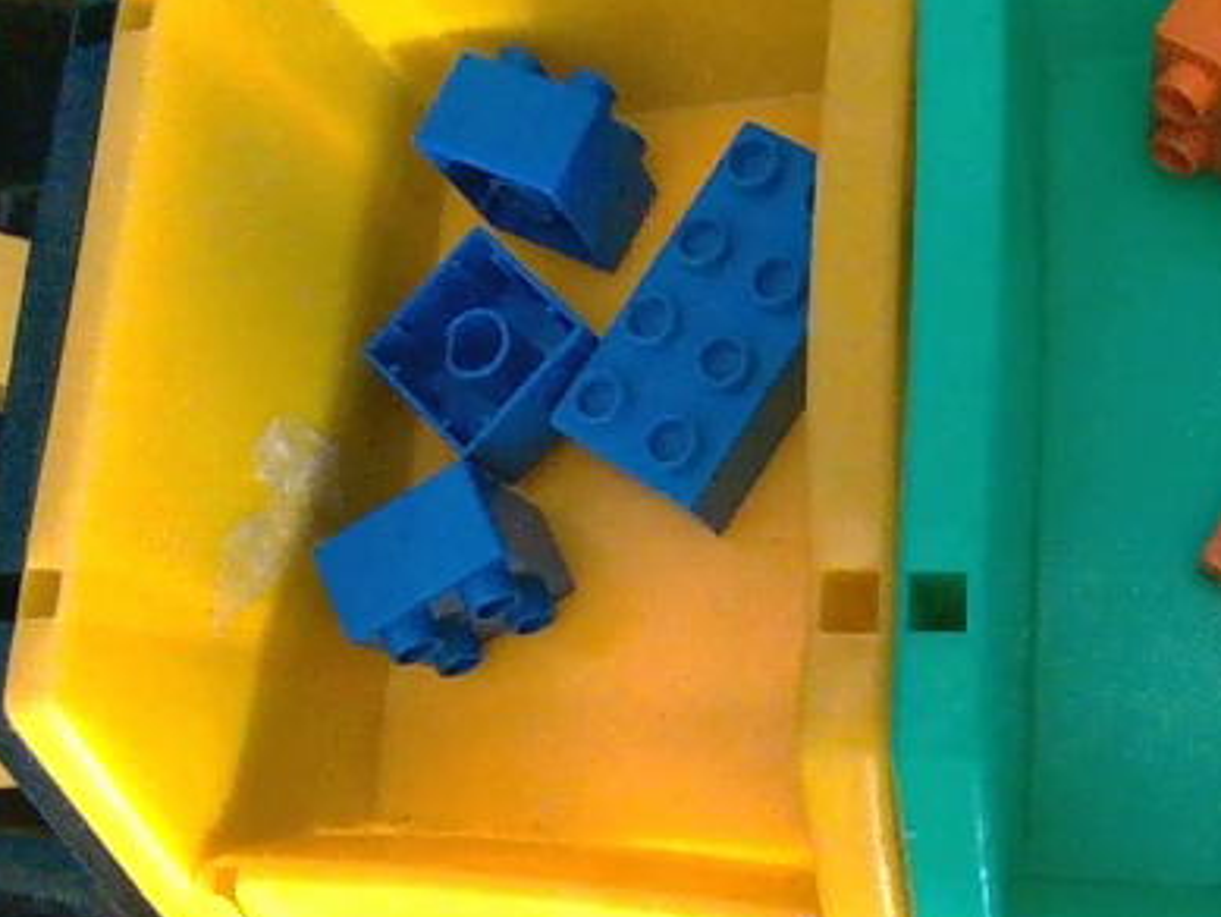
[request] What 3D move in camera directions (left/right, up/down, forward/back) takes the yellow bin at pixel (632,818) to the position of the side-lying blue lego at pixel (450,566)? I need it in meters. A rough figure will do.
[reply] Left: 0.03 m, up: 0.04 m, back: 0.02 m.
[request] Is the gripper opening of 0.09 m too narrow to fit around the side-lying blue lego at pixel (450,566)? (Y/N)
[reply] N.
